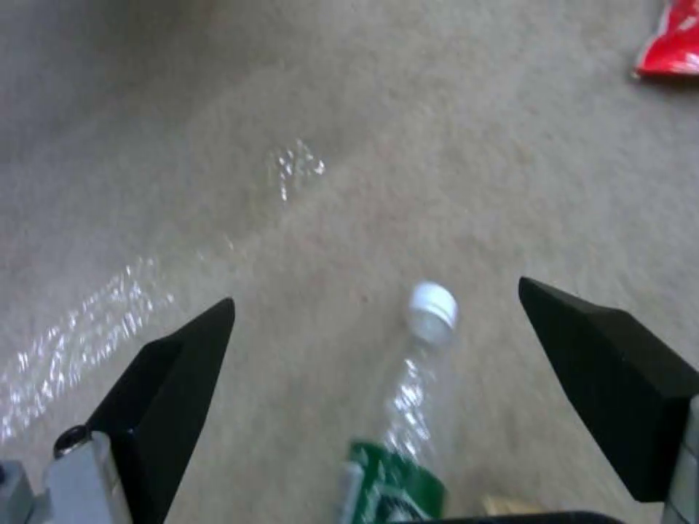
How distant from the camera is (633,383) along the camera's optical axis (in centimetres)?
7.9

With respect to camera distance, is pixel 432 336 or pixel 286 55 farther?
pixel 286 55

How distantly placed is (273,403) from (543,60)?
1.196 feet

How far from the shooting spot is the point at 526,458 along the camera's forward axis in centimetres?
24.0

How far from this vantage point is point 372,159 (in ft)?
1.05

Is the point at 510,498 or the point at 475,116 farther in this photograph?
the point at 475,116

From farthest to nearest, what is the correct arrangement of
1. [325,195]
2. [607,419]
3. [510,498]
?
[325,195] → [510,498] → [607,419]

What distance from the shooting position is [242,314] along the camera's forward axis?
0.27 m

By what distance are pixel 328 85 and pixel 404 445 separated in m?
0.25

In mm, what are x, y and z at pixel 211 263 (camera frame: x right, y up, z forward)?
(-108, -2, 283)

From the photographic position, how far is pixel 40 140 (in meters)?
0.32

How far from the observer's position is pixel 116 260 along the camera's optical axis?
0.923 feet

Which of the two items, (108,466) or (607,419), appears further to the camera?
(607,419)

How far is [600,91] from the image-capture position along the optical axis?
35.9 cm

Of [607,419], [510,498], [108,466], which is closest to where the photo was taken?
[108,466]

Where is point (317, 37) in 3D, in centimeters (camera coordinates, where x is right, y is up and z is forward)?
(-3.3, 17.4, 37.4)

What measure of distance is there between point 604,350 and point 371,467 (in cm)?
12.6

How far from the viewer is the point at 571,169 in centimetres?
32.4

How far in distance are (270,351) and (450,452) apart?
0.442 feet

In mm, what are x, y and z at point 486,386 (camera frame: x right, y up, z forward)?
(98, -68, 256)

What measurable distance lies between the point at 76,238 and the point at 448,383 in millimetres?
302

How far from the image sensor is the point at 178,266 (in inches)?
11.06

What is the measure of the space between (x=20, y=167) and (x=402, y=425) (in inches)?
14.08
